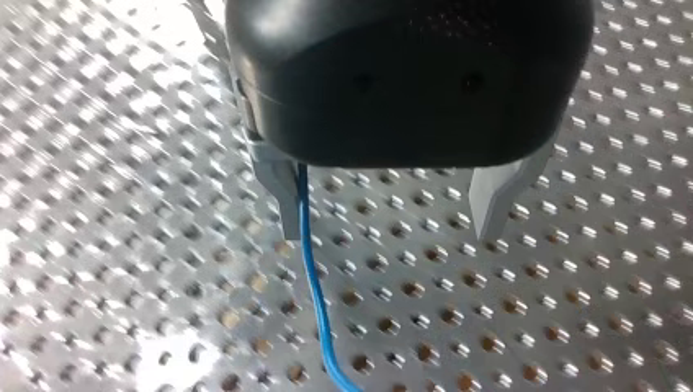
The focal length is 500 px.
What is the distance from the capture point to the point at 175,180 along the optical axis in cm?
25.1

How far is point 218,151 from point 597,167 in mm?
190

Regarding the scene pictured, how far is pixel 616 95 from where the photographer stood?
0.264 meters

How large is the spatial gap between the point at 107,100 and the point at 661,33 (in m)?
0.306

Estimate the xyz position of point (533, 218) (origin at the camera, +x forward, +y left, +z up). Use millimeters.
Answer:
(235, -86, -3)

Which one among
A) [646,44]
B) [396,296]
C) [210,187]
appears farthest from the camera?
[646,44]

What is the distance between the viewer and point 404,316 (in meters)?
0.221

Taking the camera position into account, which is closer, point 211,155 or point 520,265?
point 520,265

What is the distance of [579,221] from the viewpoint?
0.768 ft

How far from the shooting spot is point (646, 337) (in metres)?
0.213

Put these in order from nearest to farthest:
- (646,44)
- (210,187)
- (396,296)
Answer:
(396,296) → (210,187) → (646,44)

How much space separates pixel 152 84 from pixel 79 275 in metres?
0.109

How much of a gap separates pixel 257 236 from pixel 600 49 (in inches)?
8.26

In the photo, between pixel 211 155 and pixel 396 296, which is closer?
pixel 396 296

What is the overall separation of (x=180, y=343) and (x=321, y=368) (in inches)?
2.50

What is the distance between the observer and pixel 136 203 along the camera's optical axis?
247 millimetres

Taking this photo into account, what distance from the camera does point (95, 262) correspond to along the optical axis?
0.236 meters

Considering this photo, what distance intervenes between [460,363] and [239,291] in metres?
0.103

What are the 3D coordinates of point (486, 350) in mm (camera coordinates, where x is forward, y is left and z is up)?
(215, -58, -60)

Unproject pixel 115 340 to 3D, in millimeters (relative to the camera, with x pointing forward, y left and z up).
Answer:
(222, 106, -58)

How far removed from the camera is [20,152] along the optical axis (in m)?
0.261

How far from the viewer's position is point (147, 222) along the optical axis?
24.3 centimetres
